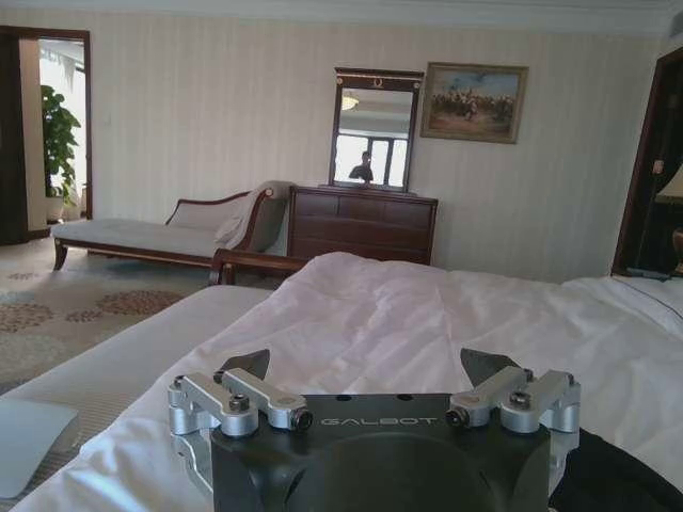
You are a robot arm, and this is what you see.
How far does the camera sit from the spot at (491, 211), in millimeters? ~3552 millimeters
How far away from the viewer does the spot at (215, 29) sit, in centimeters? ~359.5 centimeters
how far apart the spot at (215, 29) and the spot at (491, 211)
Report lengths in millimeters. ~2833 millimeters
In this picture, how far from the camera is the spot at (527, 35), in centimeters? ~329.6 centimeters
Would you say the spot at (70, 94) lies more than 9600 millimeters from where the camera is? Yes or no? No
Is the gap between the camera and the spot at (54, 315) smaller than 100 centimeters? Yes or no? No
